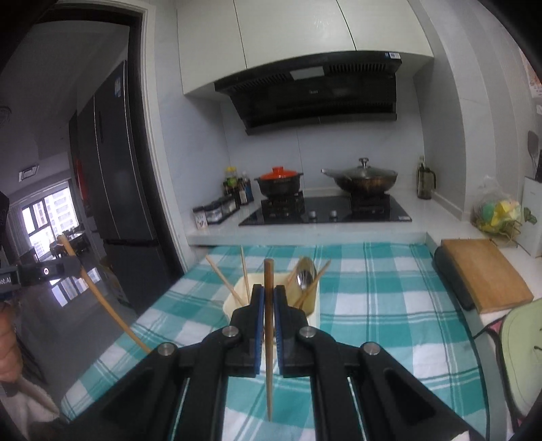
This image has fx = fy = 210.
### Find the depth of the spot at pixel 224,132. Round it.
I'd say 124 cm.

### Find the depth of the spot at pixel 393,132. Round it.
I'd say 92 cm.

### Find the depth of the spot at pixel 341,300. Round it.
I'd say 47 cm.

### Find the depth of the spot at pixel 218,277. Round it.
I'd say 66 cm.

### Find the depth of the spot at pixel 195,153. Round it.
I'd say 100 cm.

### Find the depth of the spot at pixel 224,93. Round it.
I'd say 86 cm.

